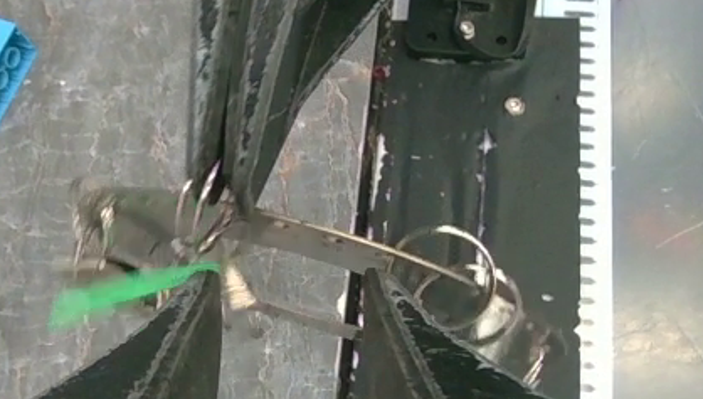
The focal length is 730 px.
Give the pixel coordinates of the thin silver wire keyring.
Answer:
(449, 265)

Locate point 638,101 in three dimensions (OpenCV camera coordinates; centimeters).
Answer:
(16.0, -5.5, 41.8)

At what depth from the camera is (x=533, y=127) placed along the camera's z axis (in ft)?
1.36

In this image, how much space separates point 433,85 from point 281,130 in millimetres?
298

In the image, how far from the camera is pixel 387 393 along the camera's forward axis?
0.350ft

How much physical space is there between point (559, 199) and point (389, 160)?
0.308 feet

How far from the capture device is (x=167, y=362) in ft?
0.31

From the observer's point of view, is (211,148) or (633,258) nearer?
(211,148)

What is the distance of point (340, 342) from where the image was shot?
382 mm

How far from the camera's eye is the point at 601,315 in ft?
1.24

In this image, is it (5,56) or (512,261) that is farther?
(5,56)

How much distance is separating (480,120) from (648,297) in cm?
12.8

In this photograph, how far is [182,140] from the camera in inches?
16.80

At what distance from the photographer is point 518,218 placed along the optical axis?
396 millimetres

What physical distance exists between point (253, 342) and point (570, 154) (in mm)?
200

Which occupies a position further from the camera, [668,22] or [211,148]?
[668,22]

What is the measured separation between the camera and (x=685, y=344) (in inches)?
14.56

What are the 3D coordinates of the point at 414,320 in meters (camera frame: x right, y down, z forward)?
(0.010, 0.019, 0.115)
